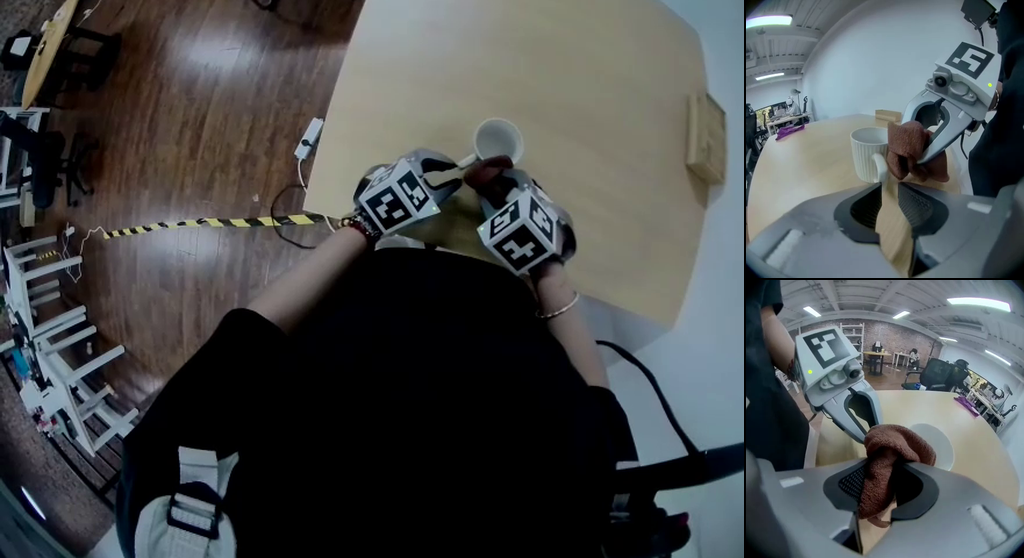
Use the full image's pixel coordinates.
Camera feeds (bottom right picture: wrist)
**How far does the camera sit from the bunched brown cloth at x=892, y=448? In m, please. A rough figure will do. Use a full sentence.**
The bunched brown cloth at x=892, y=448 sits 0.09 m from the camera.

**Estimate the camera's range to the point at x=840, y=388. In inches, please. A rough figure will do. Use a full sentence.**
The point at x=840, y=388 lies at roughly 4 in from the camera.

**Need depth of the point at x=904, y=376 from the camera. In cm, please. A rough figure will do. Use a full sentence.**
The point at x=904, y=376 lies at roughly 299 cm from the camera.

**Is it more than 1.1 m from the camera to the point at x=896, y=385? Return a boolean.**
true

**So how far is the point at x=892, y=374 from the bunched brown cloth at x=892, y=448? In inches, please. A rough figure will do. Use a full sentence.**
The point at x=892, y=374 and the bunched brown cloth at x=892, y=448 sit about 132 in from each other.

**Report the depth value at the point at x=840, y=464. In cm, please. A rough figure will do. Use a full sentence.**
Along the camera's viewing axis, the point at x=840, y=464 is 7 cm out.

